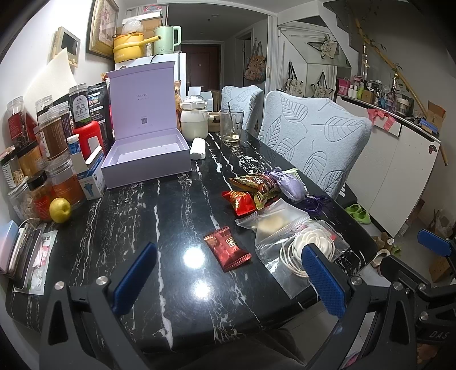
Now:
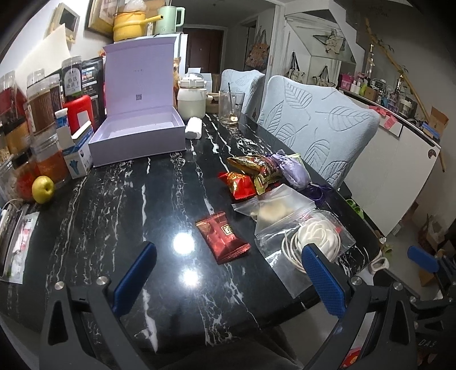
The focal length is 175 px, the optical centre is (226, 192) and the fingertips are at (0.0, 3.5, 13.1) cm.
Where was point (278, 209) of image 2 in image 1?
[275, 221]
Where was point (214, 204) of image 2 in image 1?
[219, 220]
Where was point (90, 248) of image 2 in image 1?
[110, 262]
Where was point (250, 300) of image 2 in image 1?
[252, 302]
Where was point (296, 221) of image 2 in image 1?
[292, 232]
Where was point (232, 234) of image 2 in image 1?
[236, 245]
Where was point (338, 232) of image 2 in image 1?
[333, 239]
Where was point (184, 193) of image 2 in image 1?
[192, 212]
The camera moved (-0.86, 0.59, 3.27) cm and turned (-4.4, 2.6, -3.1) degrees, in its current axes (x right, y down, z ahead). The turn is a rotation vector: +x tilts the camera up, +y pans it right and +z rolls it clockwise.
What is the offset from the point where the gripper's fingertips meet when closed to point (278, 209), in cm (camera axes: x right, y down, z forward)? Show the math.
Same point in image 1: (275, 221)
Lens distortion: small
Without the rotation = (275, 221) rotated by (4.4, -2.6, 3.1) degrees = (265, 209)
Parallax in x = 265 - 278 = -13 px
Pixels from centre = 265 - 226 = 39 px
Depth = (focal length * move right - pixels from centre * move ahead) / parallax = (175 * (-0.86) - 39 * 3.27) / (-13) = (-150.5 - 127.53) / (-13) = -278.03 / (-13) = 21.4 cm
Right of the camera = (x - centre x) * depth / focal length = (278 - 226) * 21.4 / 175 = 6.4 cm
Down from the camera = (y - centre y) * depth / focal length = (209 - 192) * 21.4 / 175 = 2.1 cm
Offset = (right, down, depth) - fingertips = (6.4, 2.1, 21.4) - (0.0, 3.5, 13.1) = (6.4, -1.4, 8.3) cm
Would closing now pinch that exact spot? no
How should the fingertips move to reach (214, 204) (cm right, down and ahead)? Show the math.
Same point in image 1: (219, 220)
Lens distortion: small
Without the rotation = (219, 220) rotated by (4.4, -2.6, 3.1) degrees = (210, 206)
Parallax in x = 210 - 214 = -4 px, too small to triangulate
Estimated depth ~ 25.7 cm
Right of the camera ~ -1.9 cm
Down from the camera ~ 1.7 cm
Offset = (right, down, depth) - fingertips = (-1.9, 1.7, 25.7) - (0.0, 3.5, 13.1) = (-1.9, -1.8, 12.6) cm
Would closing now pinch that exact spot? no
